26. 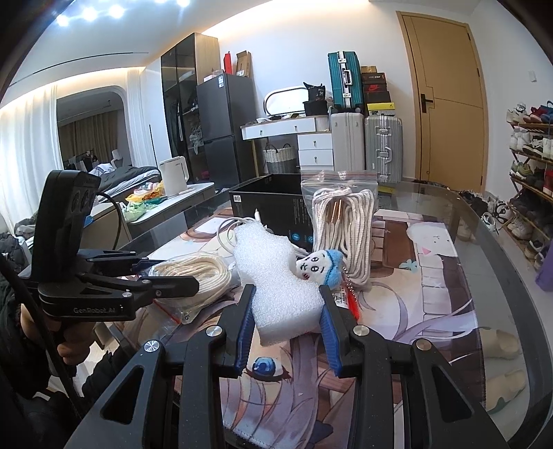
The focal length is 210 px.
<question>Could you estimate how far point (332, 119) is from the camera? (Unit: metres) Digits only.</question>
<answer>1.68</answer>
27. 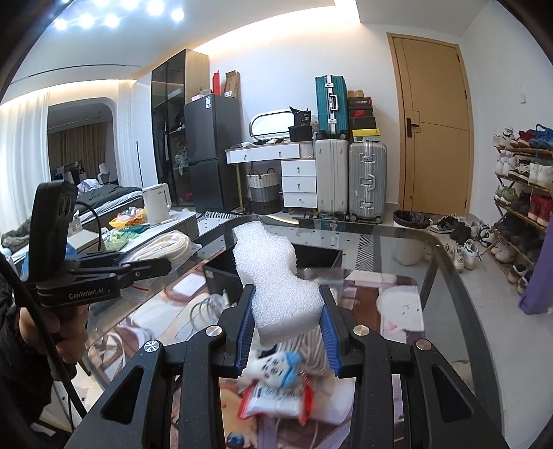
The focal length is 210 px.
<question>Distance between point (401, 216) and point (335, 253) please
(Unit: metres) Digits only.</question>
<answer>1.11</answer>
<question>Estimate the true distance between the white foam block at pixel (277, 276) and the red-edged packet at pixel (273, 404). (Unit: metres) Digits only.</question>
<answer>0.13</answer>
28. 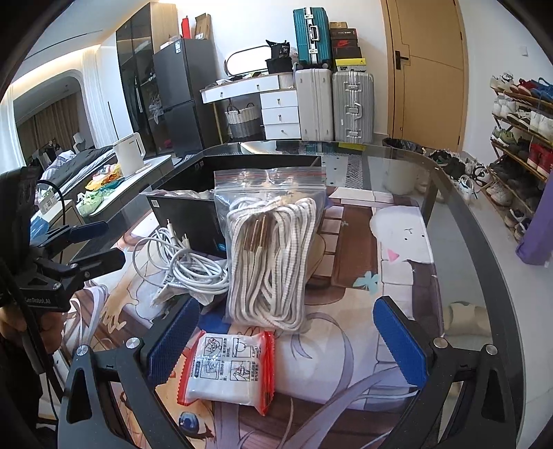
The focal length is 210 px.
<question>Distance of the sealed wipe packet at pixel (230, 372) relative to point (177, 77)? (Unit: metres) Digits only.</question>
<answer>2.57</answer>
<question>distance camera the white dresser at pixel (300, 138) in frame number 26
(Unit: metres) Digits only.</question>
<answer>1.92</answer>
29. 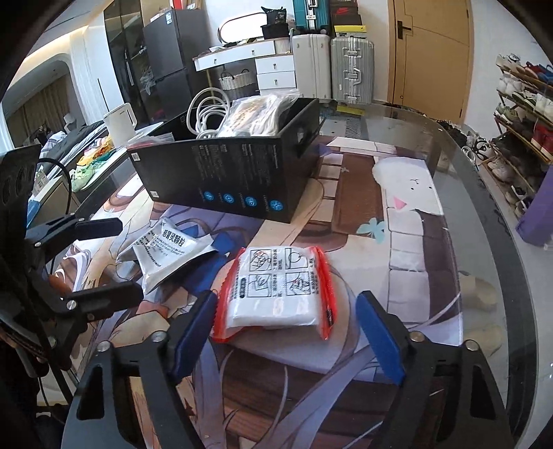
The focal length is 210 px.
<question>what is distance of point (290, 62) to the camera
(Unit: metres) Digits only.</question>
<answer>1.32</answer>
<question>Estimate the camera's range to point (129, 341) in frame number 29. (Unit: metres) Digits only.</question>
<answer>0.11</answer>
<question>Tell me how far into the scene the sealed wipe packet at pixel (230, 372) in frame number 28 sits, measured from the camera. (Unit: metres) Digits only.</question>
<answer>0.11</answer>
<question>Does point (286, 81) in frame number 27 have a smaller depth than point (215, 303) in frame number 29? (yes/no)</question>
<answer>No.</answer>
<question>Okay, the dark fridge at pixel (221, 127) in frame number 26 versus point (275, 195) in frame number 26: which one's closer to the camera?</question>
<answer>point (275, 195) in frame number 26</answer>
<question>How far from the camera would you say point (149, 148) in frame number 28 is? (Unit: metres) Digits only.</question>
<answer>2.42</answer>
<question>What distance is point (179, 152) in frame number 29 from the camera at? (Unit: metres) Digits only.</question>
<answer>0.15</answer>
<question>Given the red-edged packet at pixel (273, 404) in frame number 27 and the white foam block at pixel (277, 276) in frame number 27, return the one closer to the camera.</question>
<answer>white foam block</answer>
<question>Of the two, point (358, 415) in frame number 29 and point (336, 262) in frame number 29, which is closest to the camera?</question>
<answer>point (358, 415) in frame number 29</answer>
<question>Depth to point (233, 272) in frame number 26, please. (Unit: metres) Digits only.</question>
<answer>0.21</answer>
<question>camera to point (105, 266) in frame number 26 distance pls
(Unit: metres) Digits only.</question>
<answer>0.15</answer>
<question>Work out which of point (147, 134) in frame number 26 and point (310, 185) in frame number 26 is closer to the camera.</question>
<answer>point (310, 185) in frame number 26</answer>
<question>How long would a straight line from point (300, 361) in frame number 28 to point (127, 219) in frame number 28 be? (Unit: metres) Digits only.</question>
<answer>0.39</answer>
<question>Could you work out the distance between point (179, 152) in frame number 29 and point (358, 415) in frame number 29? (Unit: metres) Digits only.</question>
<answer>0.23</answer>
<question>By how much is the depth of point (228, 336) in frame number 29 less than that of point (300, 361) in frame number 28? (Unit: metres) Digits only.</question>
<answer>0.03</answer>
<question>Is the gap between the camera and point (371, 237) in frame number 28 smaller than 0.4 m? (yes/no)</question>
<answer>Yes.</answer>
